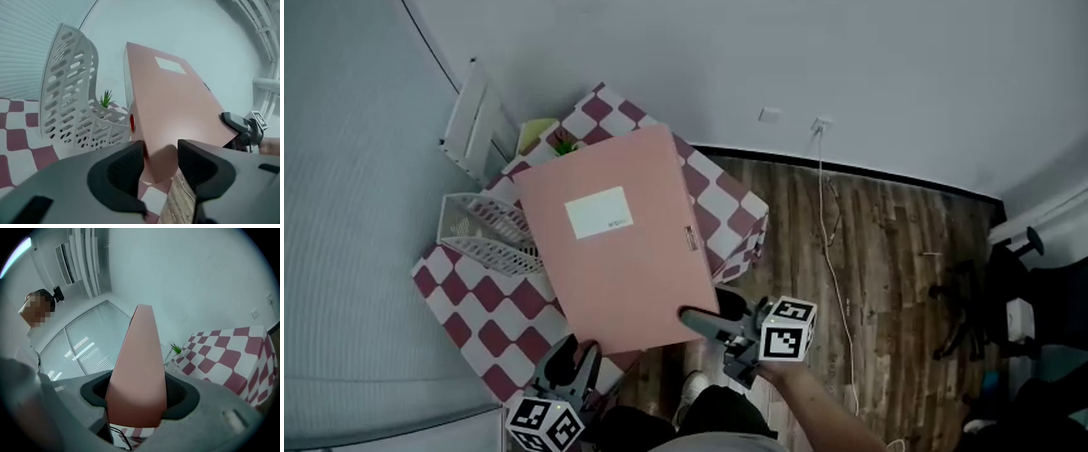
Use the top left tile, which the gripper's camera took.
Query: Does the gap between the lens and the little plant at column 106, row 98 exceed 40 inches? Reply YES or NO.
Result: NO.
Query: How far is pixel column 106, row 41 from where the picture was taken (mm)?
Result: About 775 millimeters from the camera.
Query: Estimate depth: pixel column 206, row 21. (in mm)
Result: Pixel column 206, row 21 sits about 695 millimeters away.
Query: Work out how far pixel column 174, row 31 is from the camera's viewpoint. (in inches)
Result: I'd estimate 29.9 inches.
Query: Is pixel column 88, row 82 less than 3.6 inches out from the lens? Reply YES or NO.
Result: NO.
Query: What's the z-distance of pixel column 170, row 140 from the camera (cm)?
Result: 10.9 centimeters from the camera.
